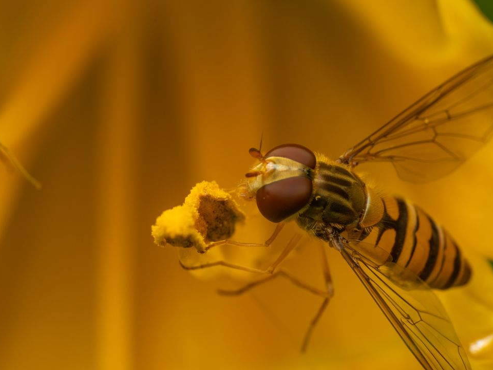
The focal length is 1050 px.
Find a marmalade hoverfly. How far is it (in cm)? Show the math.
Pixel: (389, 219)
Endpoints: (302, 349), (450, 78)
Size in pixels = √((450 - 302)² + (349 - 78)²) = 309 px
True size ≈ 1.3 cm
Depth = focal length · true size / size in pixels = 1050 · 1.3 / 309 = 4.4 cm
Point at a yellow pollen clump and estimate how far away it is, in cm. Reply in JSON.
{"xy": [198, 219], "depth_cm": 4.0}
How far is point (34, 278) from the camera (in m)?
0.04
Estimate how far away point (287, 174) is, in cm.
4.1
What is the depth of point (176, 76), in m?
0.05
